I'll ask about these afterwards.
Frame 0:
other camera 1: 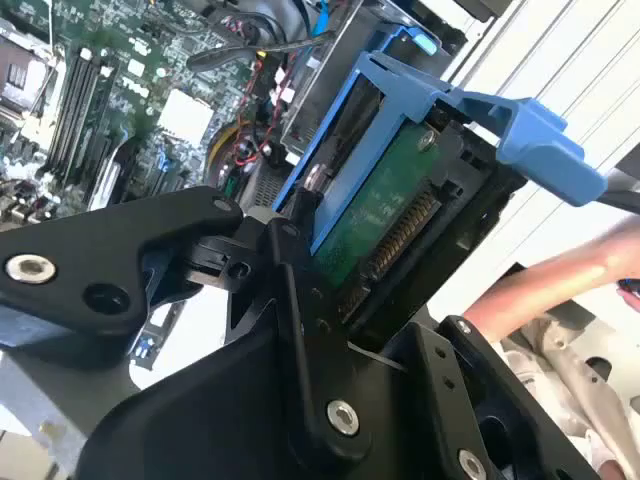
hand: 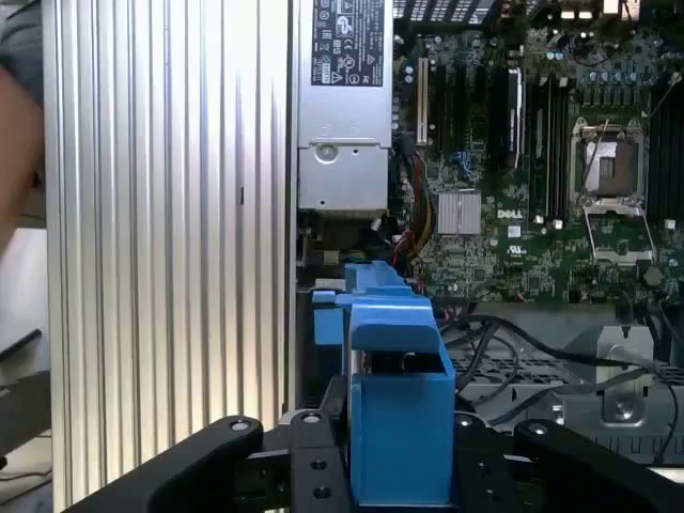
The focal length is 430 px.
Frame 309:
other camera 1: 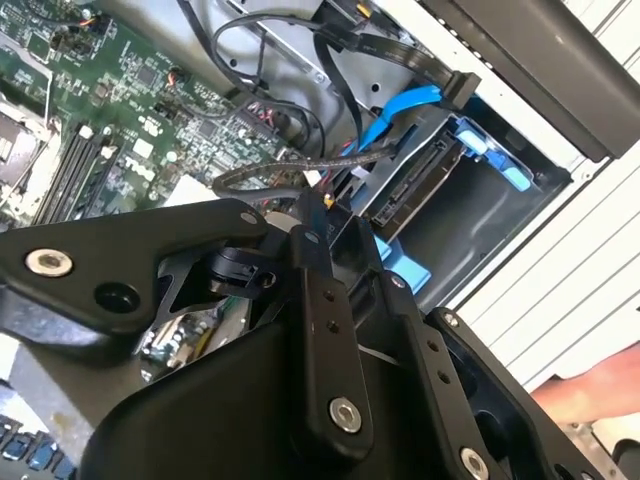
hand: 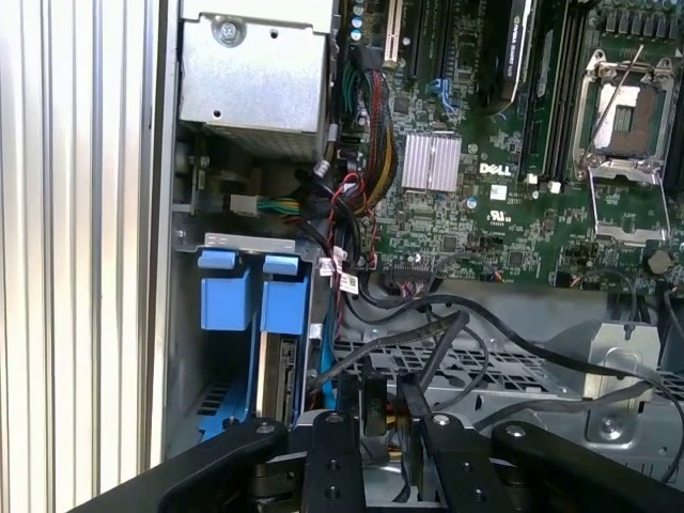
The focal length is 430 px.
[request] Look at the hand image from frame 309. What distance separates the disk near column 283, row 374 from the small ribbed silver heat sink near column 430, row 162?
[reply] 0.200 m.
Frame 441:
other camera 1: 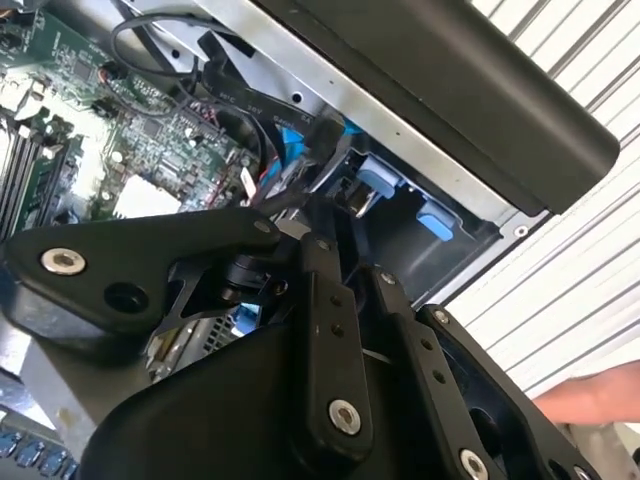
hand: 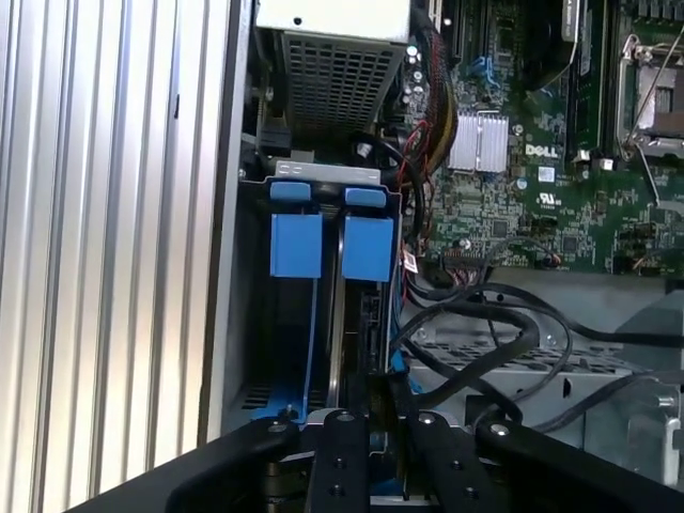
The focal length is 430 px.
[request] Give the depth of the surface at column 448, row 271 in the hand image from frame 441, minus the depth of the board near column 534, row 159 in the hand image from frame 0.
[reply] -0.107 m.
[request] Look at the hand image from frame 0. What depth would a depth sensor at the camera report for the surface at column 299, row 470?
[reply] 0.089 m.
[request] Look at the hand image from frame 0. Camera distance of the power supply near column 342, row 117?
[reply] 0.291 m.
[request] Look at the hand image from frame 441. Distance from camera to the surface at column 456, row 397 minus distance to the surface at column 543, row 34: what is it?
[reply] -0.042 m.
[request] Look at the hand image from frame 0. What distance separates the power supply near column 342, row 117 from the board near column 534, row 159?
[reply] 0.234 m.
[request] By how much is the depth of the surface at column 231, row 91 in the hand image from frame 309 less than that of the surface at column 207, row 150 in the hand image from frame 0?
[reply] 0.268 m.
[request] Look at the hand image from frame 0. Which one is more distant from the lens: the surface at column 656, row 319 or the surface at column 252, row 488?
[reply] The surface at column 656, row 319.
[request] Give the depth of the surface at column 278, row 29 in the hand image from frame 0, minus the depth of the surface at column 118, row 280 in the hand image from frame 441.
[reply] 0.140 m.
